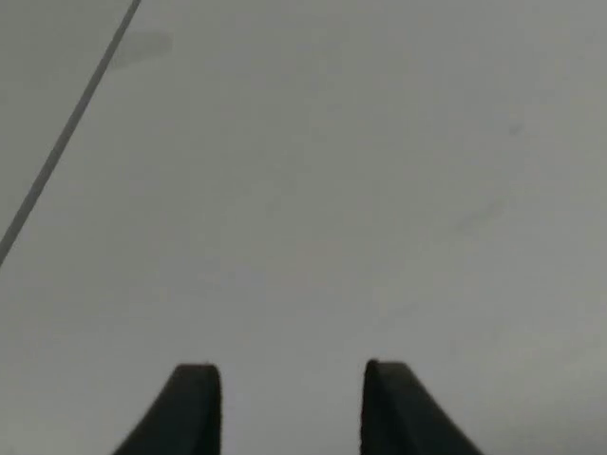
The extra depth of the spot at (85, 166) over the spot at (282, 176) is 84 millimeters.
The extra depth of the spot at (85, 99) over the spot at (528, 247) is 247 millimeters.
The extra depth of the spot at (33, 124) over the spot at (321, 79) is 106 millimeters.
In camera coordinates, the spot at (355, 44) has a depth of 477 millimeters.
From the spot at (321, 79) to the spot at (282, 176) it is 76 millimeters.
